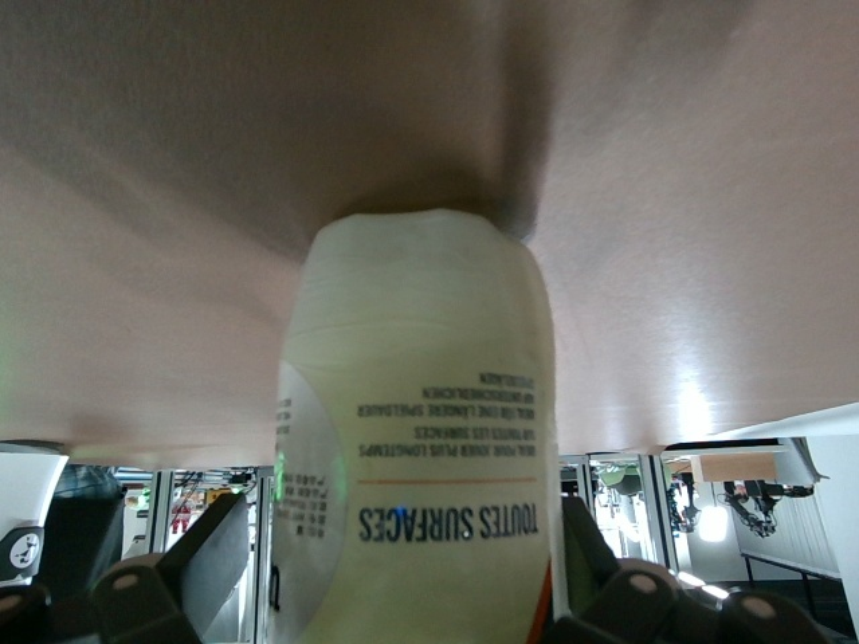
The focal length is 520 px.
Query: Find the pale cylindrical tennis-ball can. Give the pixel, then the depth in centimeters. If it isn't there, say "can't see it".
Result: (415, 431), 11 centimetres
